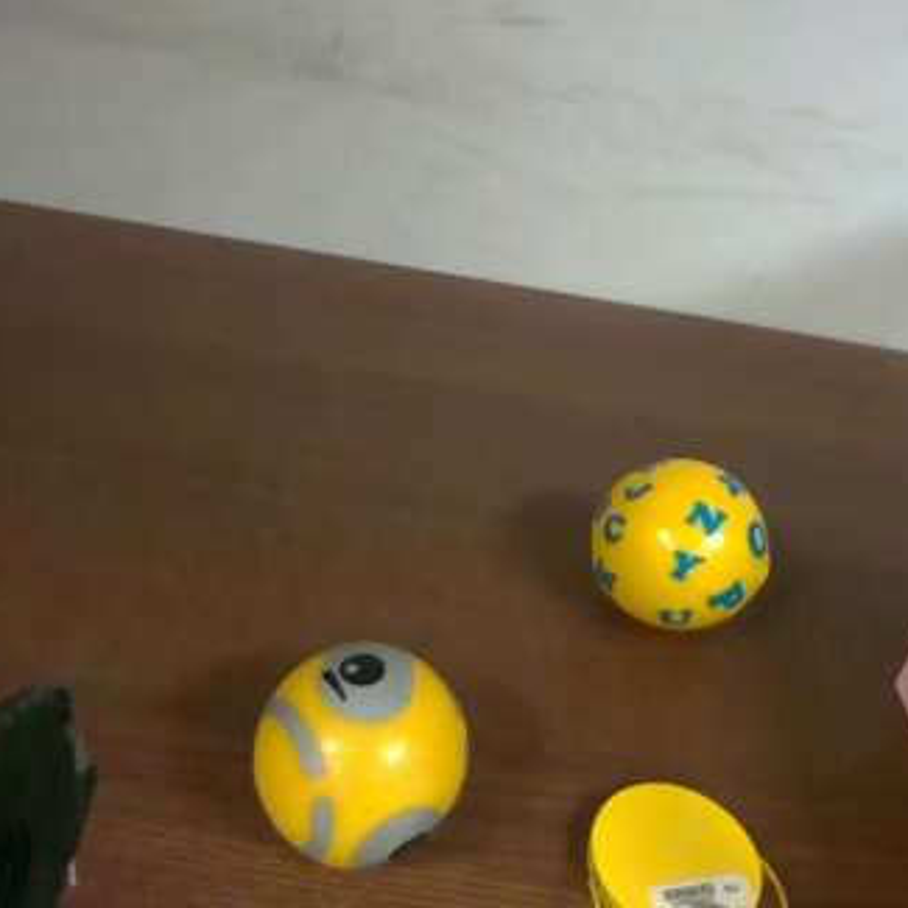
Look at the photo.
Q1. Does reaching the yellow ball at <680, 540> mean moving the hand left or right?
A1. right

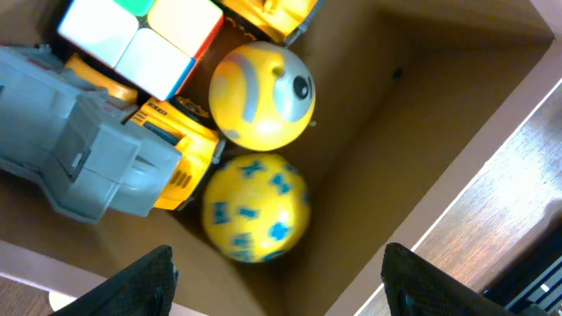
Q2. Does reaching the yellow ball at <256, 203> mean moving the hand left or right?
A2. left

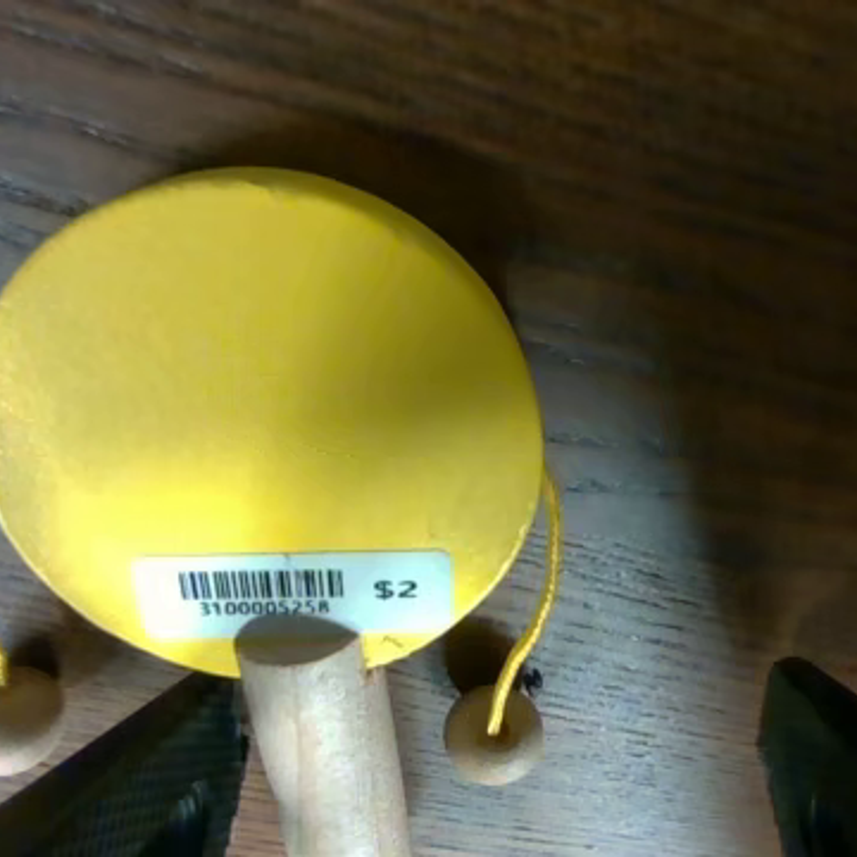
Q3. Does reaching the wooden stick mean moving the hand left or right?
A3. left

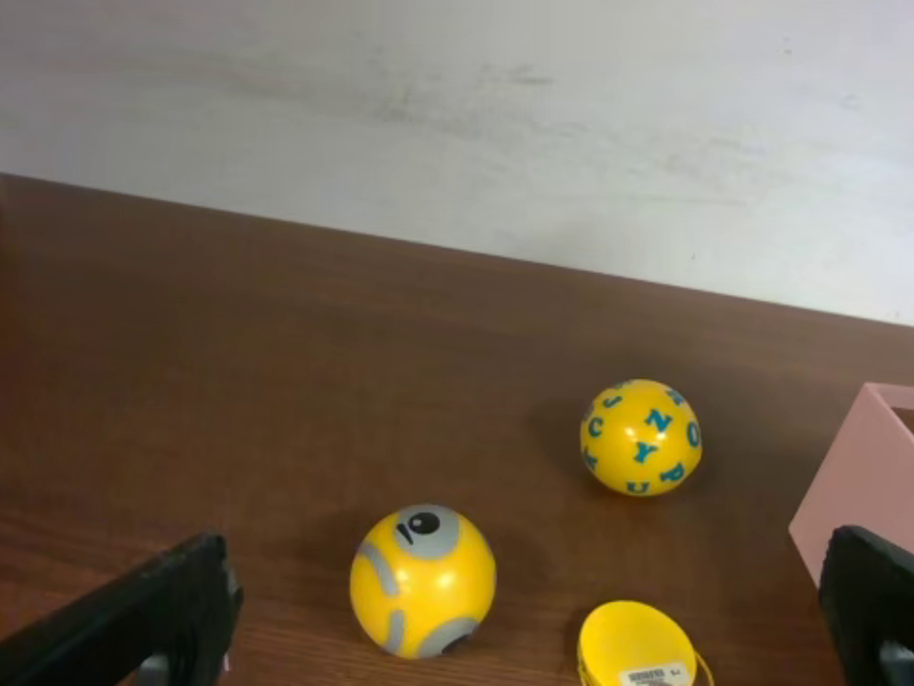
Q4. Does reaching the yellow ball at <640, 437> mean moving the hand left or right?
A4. right

